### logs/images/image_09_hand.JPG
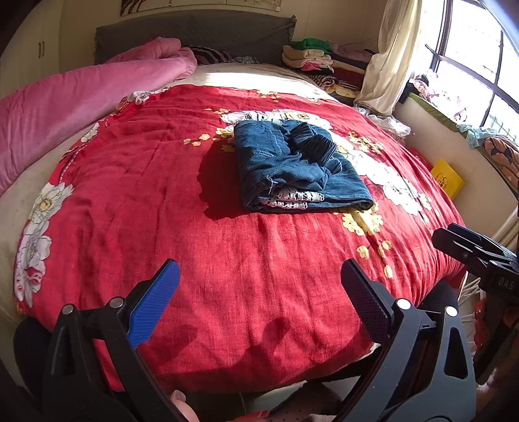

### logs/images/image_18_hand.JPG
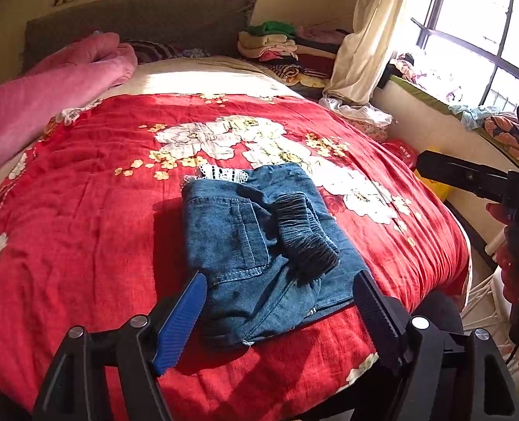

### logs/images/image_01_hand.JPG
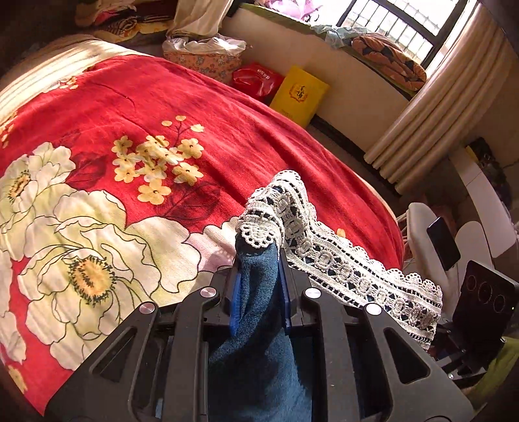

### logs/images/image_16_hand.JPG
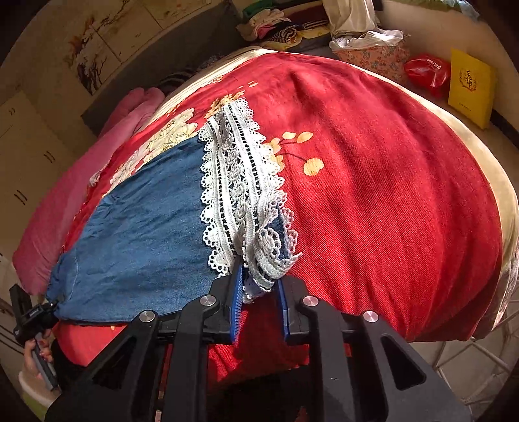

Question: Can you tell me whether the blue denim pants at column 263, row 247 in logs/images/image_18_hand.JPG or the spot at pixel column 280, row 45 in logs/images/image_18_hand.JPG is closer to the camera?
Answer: blue denim pants at column 263, row 247 in logs/images/image_18_hand.JPG

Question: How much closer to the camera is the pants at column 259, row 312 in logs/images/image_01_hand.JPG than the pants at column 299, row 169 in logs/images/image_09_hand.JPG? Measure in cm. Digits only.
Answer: 12.1

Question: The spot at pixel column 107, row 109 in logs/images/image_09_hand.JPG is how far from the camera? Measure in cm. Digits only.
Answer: 41.8

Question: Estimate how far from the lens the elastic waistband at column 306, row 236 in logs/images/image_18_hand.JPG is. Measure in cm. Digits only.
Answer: 21.1

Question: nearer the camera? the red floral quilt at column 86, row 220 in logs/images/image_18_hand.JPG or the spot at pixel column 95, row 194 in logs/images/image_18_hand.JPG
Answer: red floral quilt at column 86, row 220 in logs/images/image_18_hand.JPG

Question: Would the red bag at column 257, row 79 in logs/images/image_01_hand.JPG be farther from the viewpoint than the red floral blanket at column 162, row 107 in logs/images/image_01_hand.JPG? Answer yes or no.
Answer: Yes

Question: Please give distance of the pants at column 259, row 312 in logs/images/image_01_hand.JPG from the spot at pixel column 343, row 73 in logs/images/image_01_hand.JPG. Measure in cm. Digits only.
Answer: 143.3

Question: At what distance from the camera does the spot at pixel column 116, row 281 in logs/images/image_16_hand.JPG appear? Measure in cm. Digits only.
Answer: 16.0

